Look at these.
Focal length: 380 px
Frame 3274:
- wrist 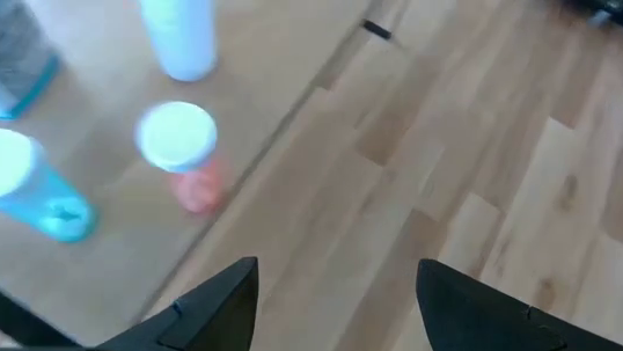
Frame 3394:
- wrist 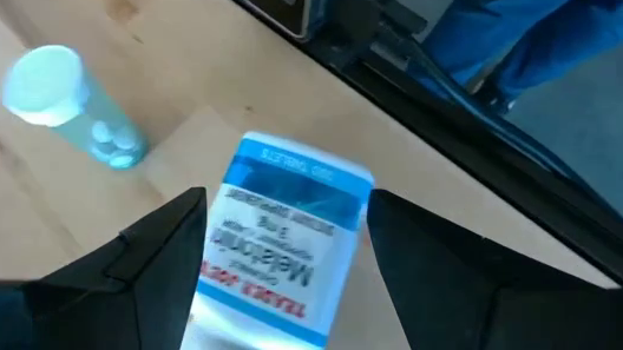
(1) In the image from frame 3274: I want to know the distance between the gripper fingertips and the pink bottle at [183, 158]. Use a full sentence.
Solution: The gap between the jaw tips and the pink bottle at [183, 158] is about 72 millimetres.
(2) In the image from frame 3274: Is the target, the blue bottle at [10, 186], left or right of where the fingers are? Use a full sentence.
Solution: Relative to the gripper, the blue bottle at [10, 186] is on the left.
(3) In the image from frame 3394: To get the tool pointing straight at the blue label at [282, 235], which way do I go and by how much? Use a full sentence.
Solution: To line the gripper up with the blue label at [282, 235], it should move 3 millimetres left and 12 millimetres down.
